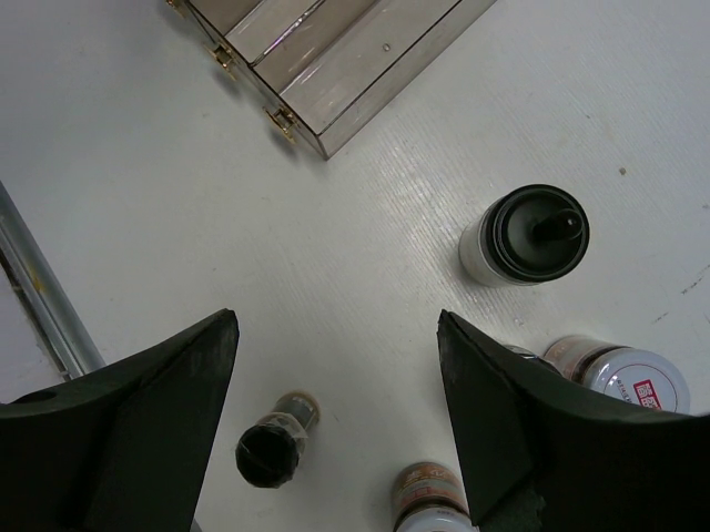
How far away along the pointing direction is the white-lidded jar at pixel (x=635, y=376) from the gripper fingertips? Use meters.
0.040 meters.
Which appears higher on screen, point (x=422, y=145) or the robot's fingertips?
In the image, point (x=422, y=145) appears higher than the robot's fingertips.
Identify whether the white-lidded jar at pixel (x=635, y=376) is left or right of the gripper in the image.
Right, that's it.
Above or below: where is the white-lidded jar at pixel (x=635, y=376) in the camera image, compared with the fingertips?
In the camera image, the white-lidded jar at pixel (x=635, y=376) is below the fingertips.
